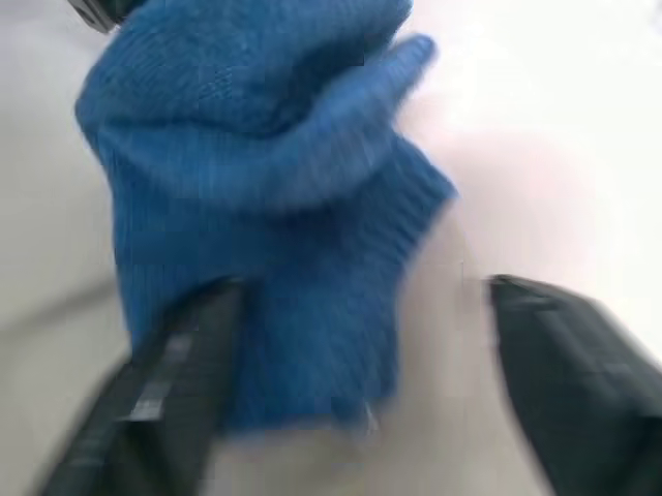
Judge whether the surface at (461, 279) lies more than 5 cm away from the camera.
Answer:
Yes.
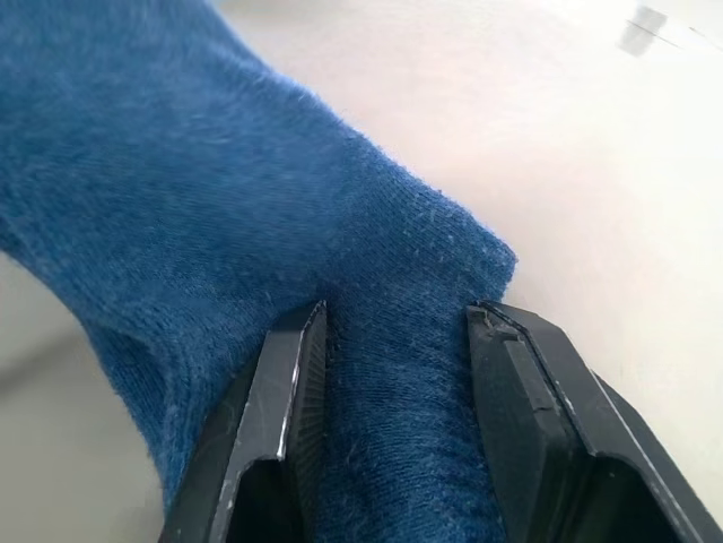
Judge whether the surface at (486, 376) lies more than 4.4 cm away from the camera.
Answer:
Yes.
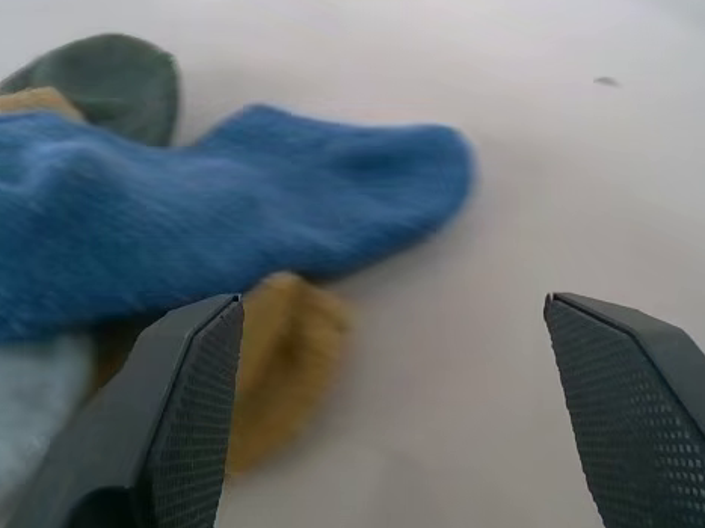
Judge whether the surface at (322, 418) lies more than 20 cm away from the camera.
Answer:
No.
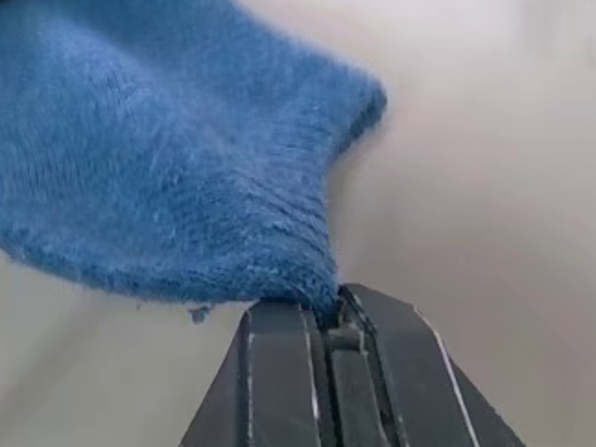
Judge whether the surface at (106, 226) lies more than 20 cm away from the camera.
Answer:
No.
